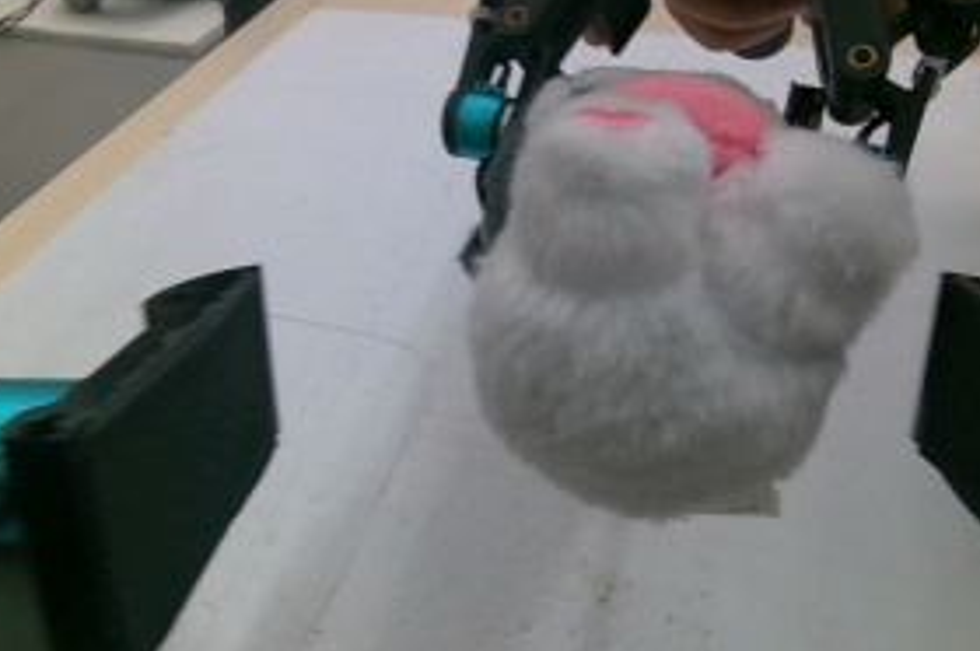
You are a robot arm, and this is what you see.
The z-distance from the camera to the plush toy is 3 inches.
